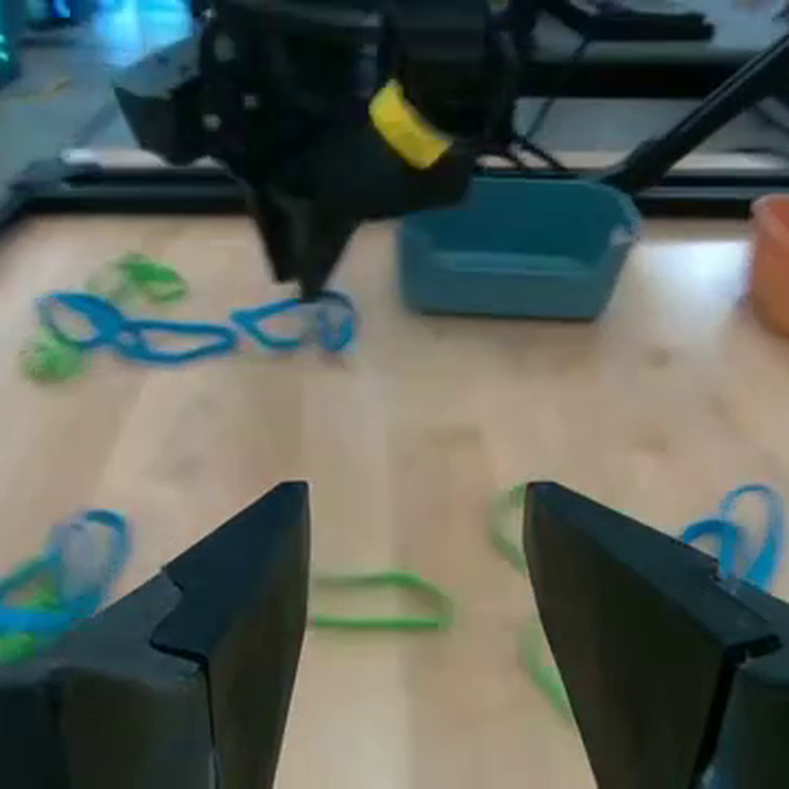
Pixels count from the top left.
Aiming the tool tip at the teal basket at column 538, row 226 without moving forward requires 0.117 m to the right and 0.000 m up.
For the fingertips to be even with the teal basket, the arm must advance 0.419 m.
